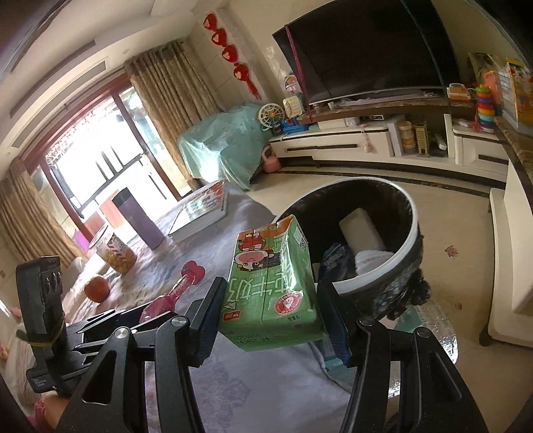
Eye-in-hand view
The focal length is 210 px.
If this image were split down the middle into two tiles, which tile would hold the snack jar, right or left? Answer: left
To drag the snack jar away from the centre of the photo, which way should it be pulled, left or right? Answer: left
